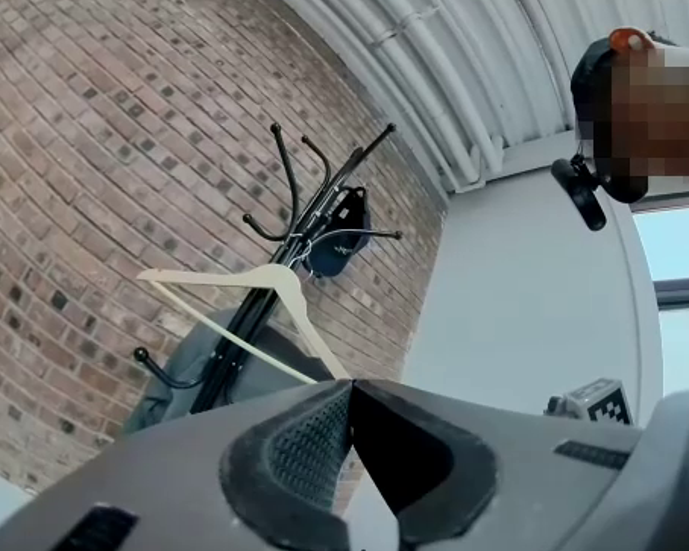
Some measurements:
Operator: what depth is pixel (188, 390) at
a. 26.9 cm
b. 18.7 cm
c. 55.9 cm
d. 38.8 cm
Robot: d
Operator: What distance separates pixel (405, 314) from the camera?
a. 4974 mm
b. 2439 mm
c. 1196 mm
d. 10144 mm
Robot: c
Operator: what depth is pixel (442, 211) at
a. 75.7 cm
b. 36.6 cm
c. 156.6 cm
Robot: c
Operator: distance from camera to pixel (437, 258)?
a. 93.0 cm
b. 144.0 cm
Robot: b
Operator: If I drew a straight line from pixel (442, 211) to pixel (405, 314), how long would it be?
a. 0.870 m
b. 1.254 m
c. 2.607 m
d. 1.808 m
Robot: a
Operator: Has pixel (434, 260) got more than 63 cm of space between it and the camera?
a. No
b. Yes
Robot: b
